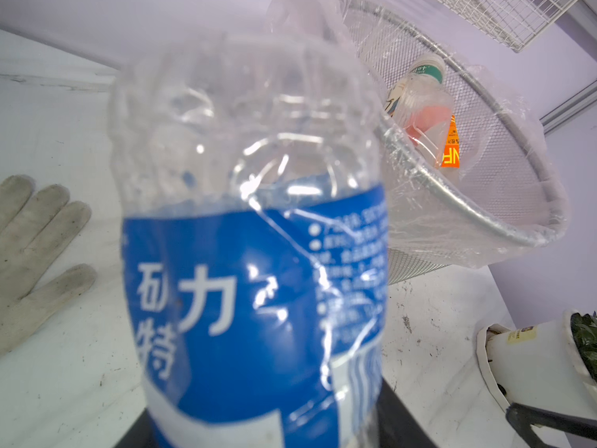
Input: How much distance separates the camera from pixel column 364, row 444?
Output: About 64 mm from the camera.
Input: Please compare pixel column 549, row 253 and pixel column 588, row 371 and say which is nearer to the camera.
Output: I'd say pixel column 588, row 371.
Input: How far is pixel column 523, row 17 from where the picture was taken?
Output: Estimated at 355 mm.
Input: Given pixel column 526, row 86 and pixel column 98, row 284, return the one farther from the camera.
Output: Pixel column 526, row 86 lies farther out.
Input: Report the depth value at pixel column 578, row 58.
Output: Around 575 mm.
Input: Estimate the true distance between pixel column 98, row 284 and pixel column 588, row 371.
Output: They're about 664 mm apart.
